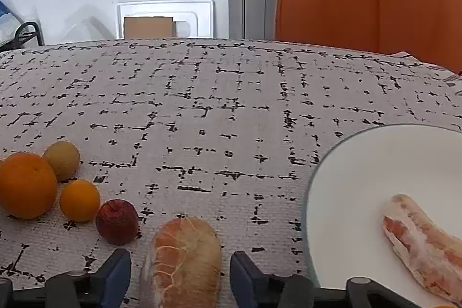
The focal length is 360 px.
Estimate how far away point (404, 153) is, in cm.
19.7
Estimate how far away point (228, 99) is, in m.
0.314
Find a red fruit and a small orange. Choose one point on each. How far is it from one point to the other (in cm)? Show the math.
Red fruit: pixel (115, 218), depth ≈ 18.9 cm
Small orange: pixel (78, 200), depth ≈ 20.2 cm
Gap in the image plane ≈ 2.6 cm
Depth gap = 20.2 − 18.9 = 1.3 cm
Distance = √(gap in the image plane² + depth gap²) = √(2.6² + 1.3²) = 2.9 cm
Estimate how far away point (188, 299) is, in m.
0.126
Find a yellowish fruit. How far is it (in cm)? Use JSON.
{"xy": [62, 155], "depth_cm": 23.3}
